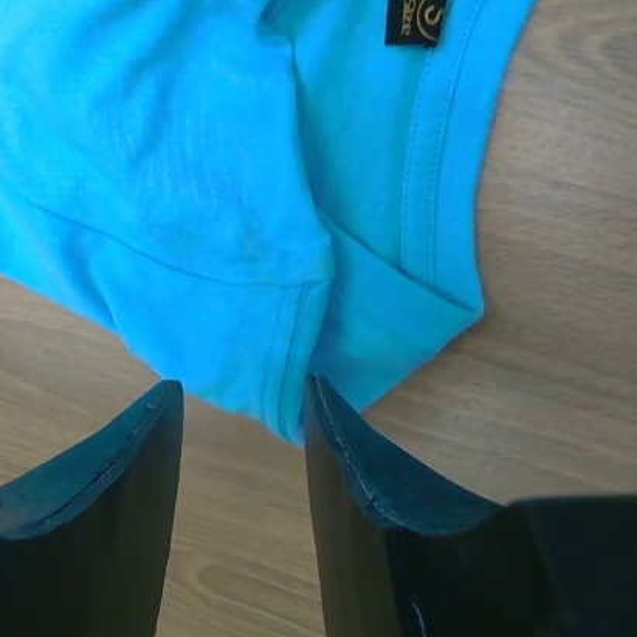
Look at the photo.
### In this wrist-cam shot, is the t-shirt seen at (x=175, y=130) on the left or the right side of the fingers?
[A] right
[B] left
B

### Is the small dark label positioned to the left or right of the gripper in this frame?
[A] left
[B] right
B

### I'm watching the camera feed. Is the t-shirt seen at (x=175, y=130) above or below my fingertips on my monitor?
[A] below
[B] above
B

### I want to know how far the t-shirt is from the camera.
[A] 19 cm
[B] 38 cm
A

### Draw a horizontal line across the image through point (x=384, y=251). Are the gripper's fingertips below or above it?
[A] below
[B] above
A

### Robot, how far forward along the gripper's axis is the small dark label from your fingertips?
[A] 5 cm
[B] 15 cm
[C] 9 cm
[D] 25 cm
C

